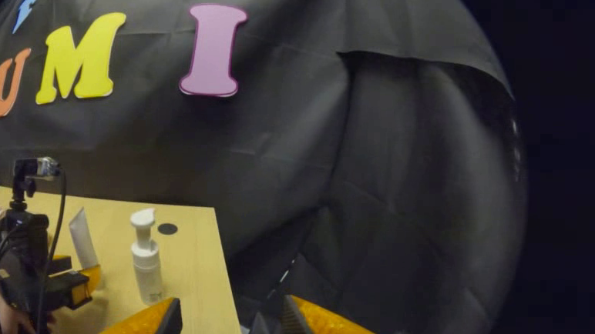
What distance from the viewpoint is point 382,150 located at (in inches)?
30.75

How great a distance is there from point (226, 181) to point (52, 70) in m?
0.768

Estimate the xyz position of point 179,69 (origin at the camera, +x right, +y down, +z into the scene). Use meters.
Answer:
(-0.322, -0.349, 0.653)

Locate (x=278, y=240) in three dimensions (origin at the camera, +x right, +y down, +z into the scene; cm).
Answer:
(-6.8, 32.8, 97.1)

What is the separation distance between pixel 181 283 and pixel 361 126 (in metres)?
0.755

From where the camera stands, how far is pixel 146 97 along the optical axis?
2.102 feet

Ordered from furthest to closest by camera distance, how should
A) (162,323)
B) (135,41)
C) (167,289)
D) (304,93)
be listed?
1. (304,93)
2. (135,41)
3. (167,289)
4. (162,323)

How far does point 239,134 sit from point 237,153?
2.81 inches

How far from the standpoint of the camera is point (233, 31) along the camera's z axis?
666 mm

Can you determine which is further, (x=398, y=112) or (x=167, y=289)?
(x=398, y=112)

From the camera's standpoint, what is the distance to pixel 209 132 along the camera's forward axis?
2.447ft

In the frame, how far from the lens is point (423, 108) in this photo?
2.190 ft

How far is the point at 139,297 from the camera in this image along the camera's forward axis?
35.9 centimetres

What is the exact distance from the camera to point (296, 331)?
0.101 m

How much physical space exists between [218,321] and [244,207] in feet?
1.709

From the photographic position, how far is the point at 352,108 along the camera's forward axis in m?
0.881

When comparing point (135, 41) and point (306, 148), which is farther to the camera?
point (306, 148)

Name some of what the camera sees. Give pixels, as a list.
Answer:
- tube [82, 238]
- mast [36, 168]
